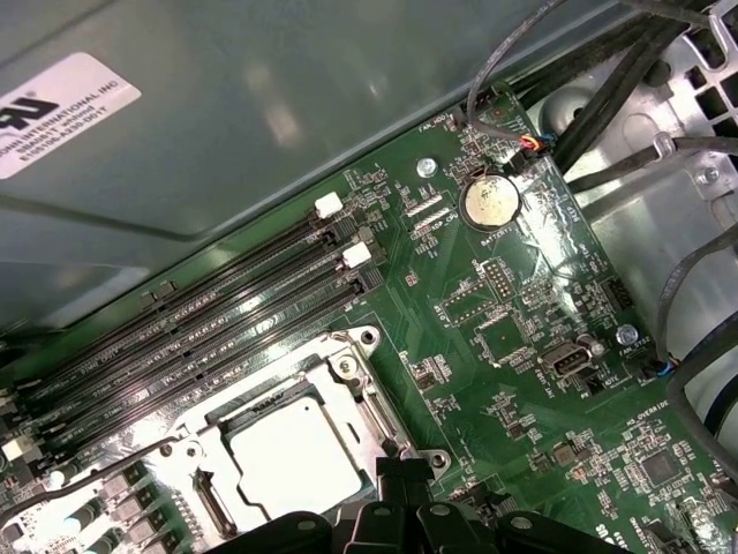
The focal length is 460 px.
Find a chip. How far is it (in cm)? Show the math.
Position in the image: (660, 468)
Endpoints: (645, 475), (673, 461)
Apparent size = √((673 - 645)² + (475 - 461)²) = 31 px
True size ≈ 1.2 cm
Distance = focal length · true size / apparent size = 460 · 1.2 / 31 = 17.8 cm
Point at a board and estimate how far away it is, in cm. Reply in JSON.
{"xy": [588, 449], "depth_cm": 17.7}
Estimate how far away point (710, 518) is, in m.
0.175
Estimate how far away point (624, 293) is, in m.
0.173
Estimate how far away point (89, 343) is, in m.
0.184
